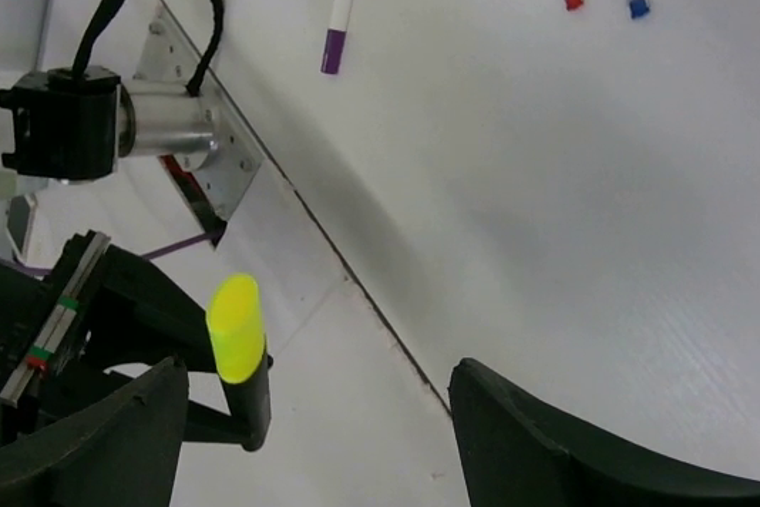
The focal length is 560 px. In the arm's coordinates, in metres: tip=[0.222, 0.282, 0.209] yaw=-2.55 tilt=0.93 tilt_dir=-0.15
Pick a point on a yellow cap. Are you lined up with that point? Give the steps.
Yellow cap: at (236, 328)
Spot straight below the gripper: (610, 244)
Error right in the picture ≈ -0.044 m
Error up in the picture ≈ -0.002 m
Picture right, in the arm's axes = (cos(yaw), sin(yaw)) = (cos(-2.55), sin(-2.55)) = (-0.830, -0.558)
Picture up, in the arm's axes = (-sin(yaw), cos(yaw)) = (0.558, -0.830)
Move = error right × picture right + error up × picture up = -0.044 × (-0.830, -0.558) + (-0.002) × (0.558, -0.830) = (0.035, 0.026) m
New position = tip + move = (0.222, 0.282) + (0.035, 0.026) = (0.257, 0.308) m
Length of the move = √(0.035² + 0.026²) = 0.044 m
Lined up (within 0.02 m)? 0.044 ≥ 0.02, so no
